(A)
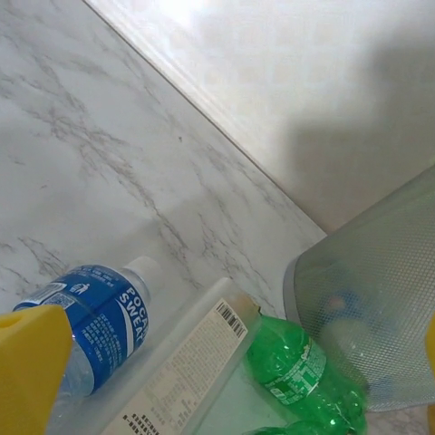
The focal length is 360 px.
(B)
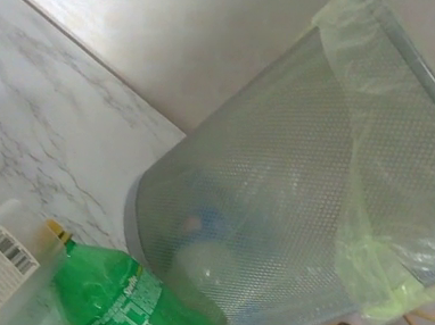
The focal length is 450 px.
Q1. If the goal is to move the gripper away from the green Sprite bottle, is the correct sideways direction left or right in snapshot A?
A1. left

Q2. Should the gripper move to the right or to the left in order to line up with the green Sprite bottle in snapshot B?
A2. left

